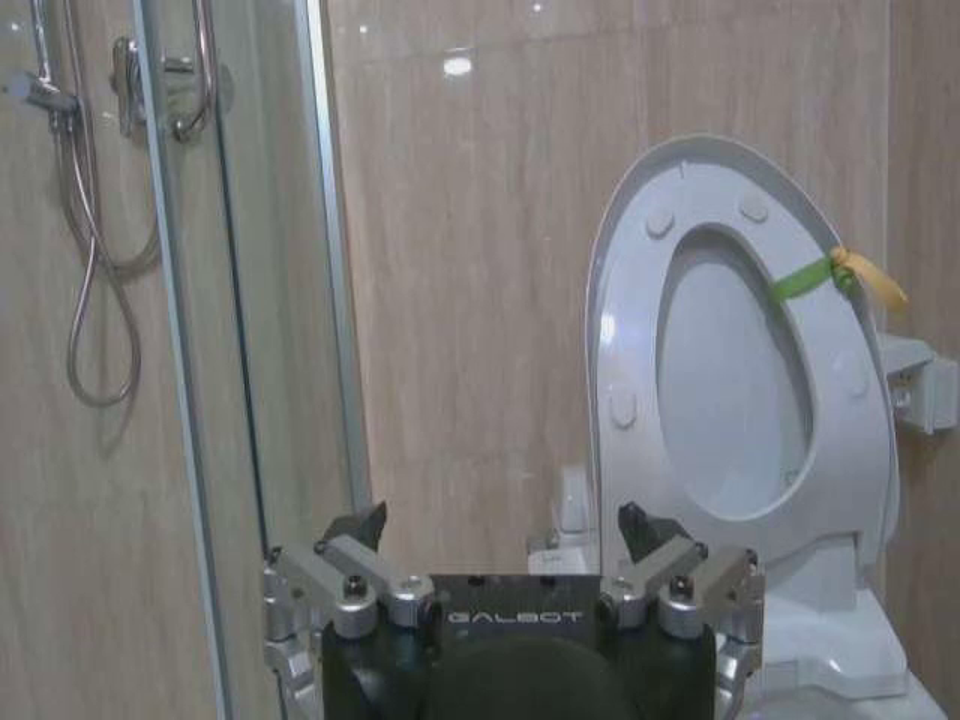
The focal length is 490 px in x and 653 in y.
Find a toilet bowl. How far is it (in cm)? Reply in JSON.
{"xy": [741, 419], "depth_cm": 69.0}
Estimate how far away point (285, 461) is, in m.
0.680
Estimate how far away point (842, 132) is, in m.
0.943
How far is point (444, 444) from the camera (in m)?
0.961
